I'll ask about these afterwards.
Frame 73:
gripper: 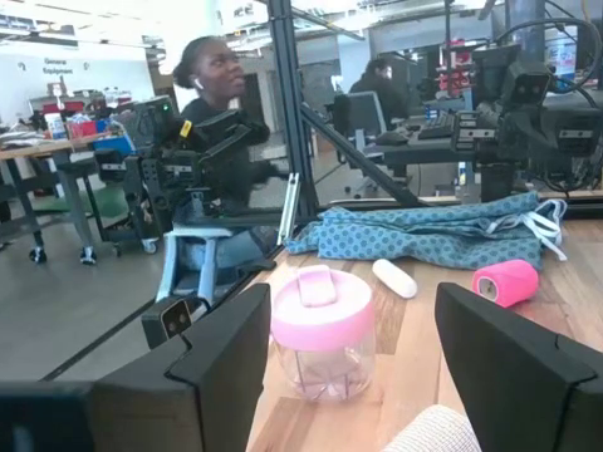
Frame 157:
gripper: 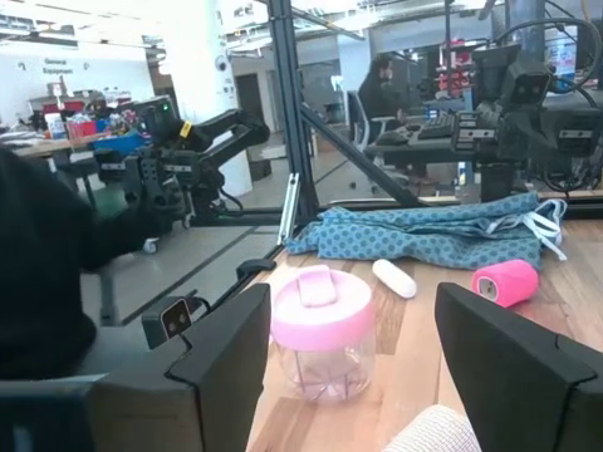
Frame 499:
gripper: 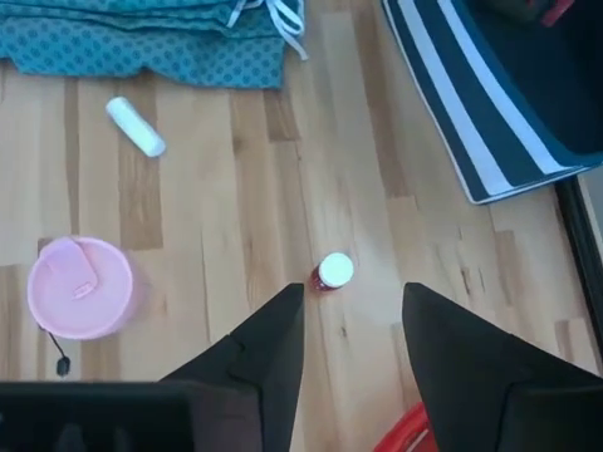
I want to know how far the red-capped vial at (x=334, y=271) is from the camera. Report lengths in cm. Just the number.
36.2
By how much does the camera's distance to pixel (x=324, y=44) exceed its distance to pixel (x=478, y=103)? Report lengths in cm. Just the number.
20.3
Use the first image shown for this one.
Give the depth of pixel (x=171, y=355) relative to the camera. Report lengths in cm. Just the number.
6.6
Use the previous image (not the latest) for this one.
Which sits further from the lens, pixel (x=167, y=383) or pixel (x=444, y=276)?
pixel (x=444, y=276)
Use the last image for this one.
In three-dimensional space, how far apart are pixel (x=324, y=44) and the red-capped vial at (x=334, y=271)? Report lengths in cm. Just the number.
32.2
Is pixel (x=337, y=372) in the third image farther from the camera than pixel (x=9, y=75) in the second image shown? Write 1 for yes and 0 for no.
0
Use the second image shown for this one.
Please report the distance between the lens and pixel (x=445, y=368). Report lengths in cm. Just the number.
35.6
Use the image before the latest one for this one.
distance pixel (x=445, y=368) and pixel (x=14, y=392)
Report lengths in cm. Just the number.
37.3
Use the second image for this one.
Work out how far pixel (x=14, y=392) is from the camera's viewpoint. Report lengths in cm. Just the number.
3.5
